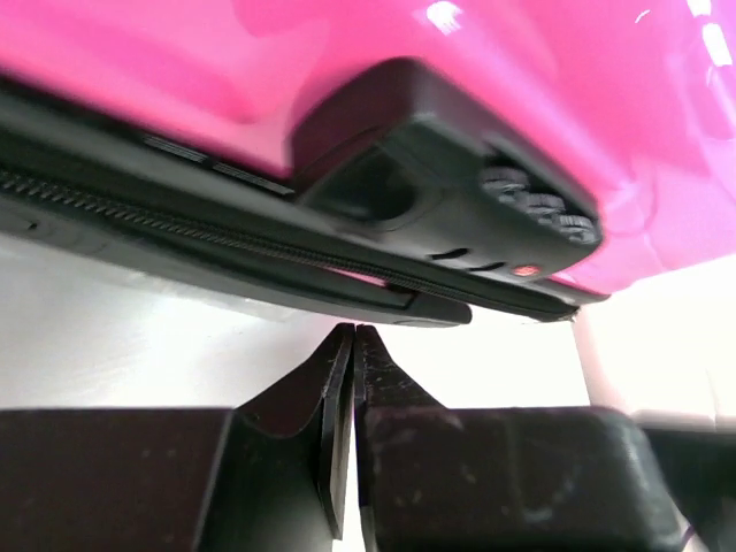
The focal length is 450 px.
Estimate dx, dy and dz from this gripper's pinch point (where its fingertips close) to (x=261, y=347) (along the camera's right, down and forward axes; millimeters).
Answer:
(-51, 17, 82)

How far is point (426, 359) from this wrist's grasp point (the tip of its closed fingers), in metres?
0.198

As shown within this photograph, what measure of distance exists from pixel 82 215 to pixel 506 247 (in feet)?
0.277

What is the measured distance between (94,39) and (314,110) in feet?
0.105

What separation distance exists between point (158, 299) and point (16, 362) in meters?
0.055

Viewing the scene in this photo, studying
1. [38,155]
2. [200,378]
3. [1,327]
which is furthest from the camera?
[200,378]

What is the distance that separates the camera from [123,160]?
7.9cm

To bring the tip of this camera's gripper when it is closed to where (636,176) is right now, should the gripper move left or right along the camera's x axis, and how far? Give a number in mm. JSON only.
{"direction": "right", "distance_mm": 69}

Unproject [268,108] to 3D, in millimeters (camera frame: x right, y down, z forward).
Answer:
(-17, -29, 74)

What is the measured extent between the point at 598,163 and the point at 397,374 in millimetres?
62

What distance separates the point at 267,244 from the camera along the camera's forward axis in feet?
0.344

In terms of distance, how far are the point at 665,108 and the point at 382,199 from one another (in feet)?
0.186

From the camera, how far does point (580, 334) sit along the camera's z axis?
2.160 ft

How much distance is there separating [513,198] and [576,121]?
0.020 meters

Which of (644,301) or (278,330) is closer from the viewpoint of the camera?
(278,330)

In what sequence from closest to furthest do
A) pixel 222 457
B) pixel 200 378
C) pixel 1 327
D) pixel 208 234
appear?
pixel 222 457 → pixel 208 234 → pixel 1 327 → pixel 200 378

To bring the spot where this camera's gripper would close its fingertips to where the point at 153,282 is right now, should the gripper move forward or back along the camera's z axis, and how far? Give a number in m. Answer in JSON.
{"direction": "forward", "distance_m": 0.046}

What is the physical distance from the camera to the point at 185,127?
0.248 feet

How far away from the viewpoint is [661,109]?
0.083 m

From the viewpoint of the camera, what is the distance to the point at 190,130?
0.076m

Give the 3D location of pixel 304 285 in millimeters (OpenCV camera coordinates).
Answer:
(-19, 1, 129)

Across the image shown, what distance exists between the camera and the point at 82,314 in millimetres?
172

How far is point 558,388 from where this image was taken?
547mm

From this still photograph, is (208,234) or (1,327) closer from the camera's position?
(208,234)

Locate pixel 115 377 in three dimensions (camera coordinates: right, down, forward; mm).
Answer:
(-101, 38, 176)

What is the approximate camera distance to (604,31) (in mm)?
65

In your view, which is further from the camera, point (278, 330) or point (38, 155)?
point (278, 330)
